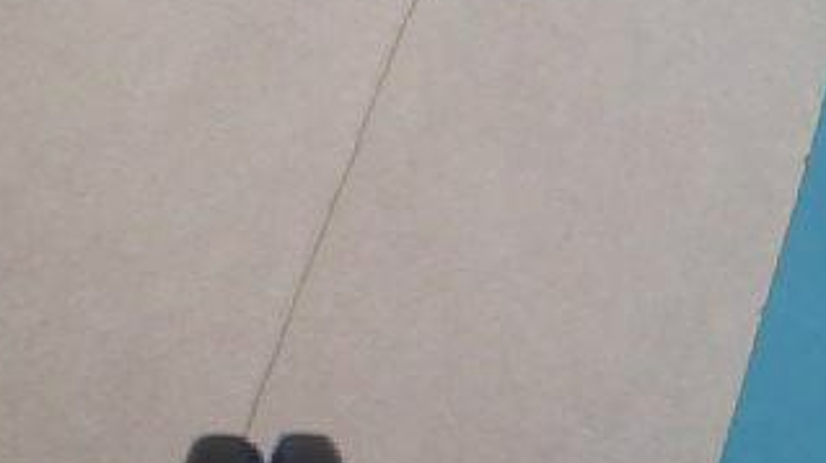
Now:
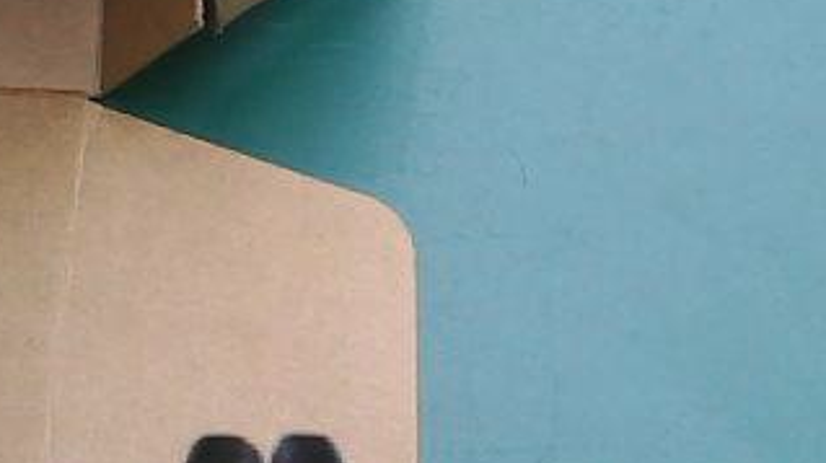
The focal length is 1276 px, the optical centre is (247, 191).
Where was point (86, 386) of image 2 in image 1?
[129, 244]
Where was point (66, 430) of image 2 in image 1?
[103, 293]
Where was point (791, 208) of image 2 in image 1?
out of view
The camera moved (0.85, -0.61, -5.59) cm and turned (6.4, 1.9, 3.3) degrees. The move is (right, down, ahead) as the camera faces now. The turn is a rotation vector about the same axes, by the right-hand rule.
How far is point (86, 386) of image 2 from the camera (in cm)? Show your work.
In image 1: (129, 244)
Lens distortion: small
With the camera's turn undone = (129, 244) rotated by (-6.4, -1.9, -3.3) degrees = (92, 397)
Shift in y = 397 - 386 = 11 px
Pixels from centre = 397 - 191 = 206 px
Depth = (focal length · move down - pixels from centre · move ahead) / shift = (1276 · (-0.61) - 206 · (-5.59)) / 11 = (-778.36 - (-1151.54)) / 11 = 373.18 / 11 = 33.9 cm
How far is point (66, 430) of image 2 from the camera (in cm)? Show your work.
In image 1: (103, 293)
Lens distortion: small
With the camera's turn undone = (103, 293) rotated by (-6.4, -1.9, -3.3) degrees = (68, 449)
Shift in y = 449 - 430 = 19 px
Pixels from centre = 449 - 191 = 258 px
Depth = (focal length · move down - pixels from centre · move ahead) / shift = (1276 · (-0.61) - 258 · (-5.59)) / 19 = (-778.36 - (-1442.22)) / 19 = 663.86 / 19 = 34.9 cm
